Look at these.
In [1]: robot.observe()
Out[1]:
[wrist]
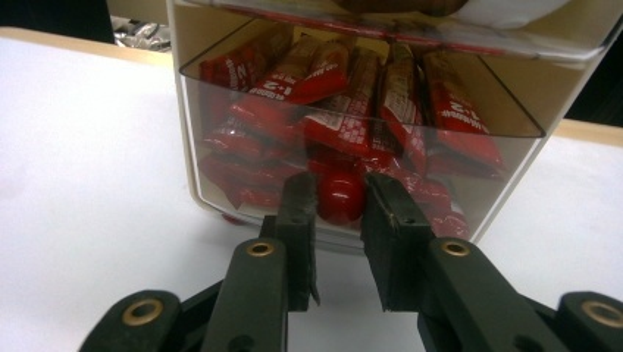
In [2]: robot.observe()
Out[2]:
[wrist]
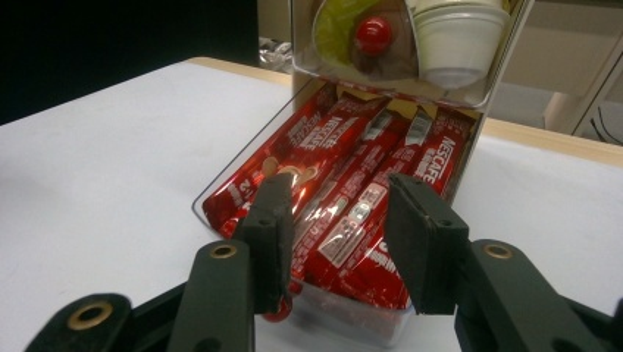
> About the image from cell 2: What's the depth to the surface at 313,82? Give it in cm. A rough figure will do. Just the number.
24
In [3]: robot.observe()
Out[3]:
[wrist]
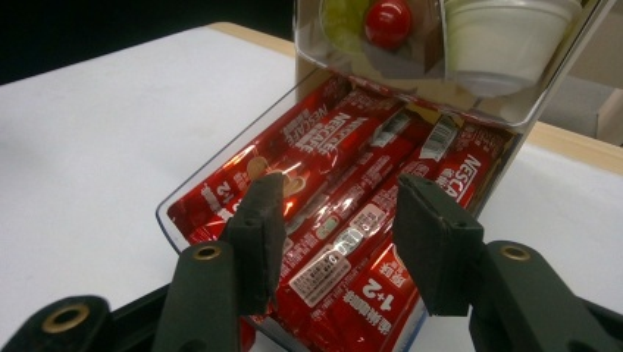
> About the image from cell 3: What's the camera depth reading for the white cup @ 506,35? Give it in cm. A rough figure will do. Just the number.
12
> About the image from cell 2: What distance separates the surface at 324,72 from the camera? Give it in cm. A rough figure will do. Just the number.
20
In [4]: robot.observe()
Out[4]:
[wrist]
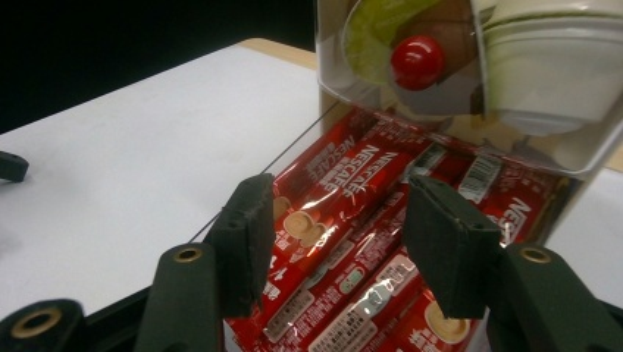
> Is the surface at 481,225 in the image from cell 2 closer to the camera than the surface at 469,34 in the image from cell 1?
nope
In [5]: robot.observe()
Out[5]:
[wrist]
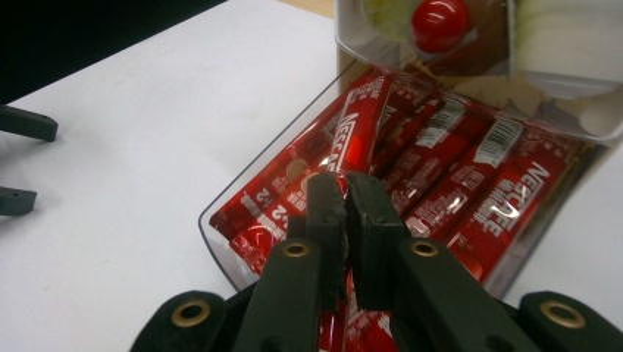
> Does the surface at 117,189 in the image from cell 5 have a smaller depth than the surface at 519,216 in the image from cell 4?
nope
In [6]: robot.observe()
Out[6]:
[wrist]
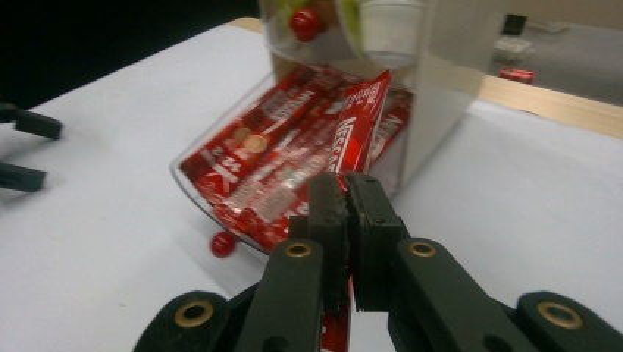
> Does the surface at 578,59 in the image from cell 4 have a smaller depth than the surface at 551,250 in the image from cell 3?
yep
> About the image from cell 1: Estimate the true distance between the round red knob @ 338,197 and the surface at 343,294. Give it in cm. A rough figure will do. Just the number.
7
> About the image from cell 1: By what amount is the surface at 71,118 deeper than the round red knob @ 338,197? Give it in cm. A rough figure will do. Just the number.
14
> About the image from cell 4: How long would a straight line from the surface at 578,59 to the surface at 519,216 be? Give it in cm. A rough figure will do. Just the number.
6
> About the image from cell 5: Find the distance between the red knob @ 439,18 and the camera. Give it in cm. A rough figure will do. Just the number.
10
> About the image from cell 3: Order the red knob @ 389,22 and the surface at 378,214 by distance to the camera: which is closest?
red knob @ 389,22
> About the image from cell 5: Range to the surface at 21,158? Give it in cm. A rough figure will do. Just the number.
29
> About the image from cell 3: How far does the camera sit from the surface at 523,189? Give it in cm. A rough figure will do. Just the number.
26
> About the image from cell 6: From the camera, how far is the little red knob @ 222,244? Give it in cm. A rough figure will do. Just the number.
20
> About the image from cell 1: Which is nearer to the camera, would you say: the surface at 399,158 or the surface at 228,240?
surface at 399,158
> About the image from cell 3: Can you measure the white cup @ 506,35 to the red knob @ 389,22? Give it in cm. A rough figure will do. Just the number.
5
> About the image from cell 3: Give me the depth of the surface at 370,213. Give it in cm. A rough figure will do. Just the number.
15
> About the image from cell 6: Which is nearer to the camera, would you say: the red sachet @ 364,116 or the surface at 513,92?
red sachet @ 364,116
